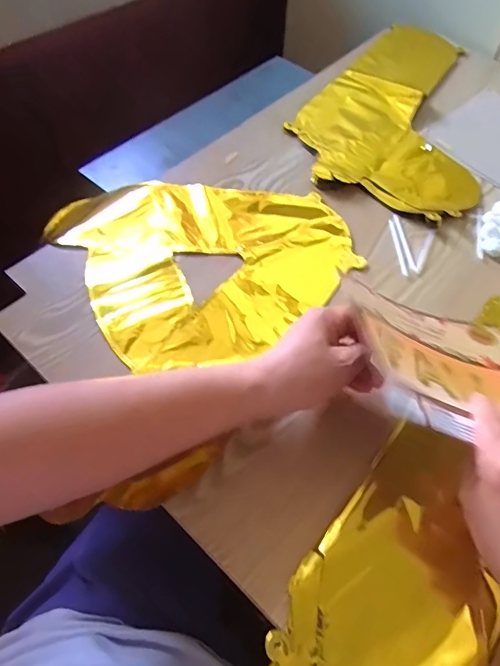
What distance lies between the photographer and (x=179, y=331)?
1.419ft

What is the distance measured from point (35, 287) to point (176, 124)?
0.332 meters

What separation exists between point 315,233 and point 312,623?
37.6cm

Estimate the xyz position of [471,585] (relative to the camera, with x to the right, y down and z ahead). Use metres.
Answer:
(0.156, 0.179, 0.316)

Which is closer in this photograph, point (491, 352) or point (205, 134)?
point (491, 352)

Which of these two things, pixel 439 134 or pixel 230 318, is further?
pixel 439 134

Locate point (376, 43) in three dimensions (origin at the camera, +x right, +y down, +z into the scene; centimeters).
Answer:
(20.5, -46.8, 72.2)

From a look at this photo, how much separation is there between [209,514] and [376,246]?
1.100 feet

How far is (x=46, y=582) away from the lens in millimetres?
484

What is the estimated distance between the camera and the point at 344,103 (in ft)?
2.092

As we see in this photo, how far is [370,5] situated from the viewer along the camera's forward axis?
39.53 inches

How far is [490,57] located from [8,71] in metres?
0.818

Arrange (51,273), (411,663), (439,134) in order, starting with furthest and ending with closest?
1. (439,134)
2. (51,273)
3. (411,663)

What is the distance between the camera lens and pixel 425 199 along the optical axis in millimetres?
542

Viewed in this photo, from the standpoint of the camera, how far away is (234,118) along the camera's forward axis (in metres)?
0.692

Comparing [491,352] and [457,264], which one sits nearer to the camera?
[491,352]

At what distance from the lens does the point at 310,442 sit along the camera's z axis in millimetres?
382

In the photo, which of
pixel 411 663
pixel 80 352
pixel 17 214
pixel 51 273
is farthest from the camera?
pixel 17 214

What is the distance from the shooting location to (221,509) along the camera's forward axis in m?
0.348

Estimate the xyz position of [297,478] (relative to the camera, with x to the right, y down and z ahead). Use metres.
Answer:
(0.039, 0.119, 0.365)

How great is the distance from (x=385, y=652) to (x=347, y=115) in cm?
61.2

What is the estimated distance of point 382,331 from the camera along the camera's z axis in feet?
1.165

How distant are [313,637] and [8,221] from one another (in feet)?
3.197
